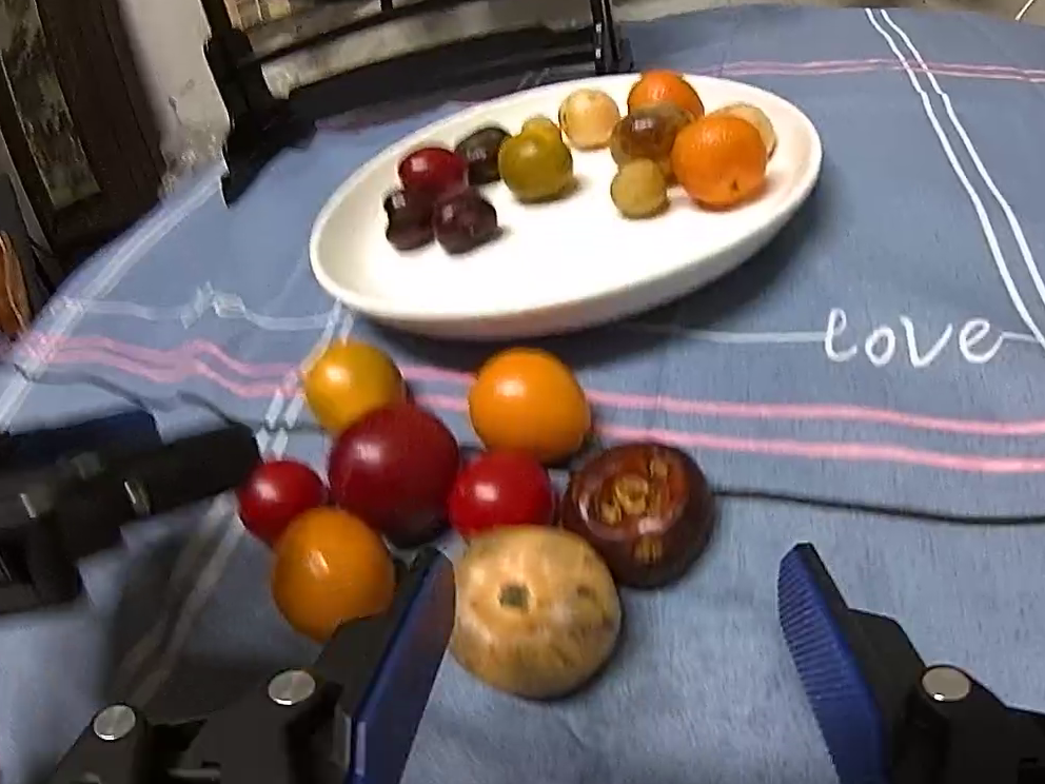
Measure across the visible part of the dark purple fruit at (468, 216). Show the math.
Actual span ~ 3.1 cm
Opposite edges: (435, 234), (492, 205)
Span in pixels = sqrt((492 - 435)**2 + (234 - 205)**2) = 64 px
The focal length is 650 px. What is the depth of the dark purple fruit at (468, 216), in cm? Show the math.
Depth = focal length * actual span / span in pixels = 650 * 3.1 / 64 = 31.5 cm
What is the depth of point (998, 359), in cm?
19.9
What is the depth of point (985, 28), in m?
0.435
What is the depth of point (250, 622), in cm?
18.2
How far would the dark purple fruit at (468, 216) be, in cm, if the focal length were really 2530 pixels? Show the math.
Depth = focal length * actual span / span in pixels = 2530 * 3.1 / 64 = 122.5 cm
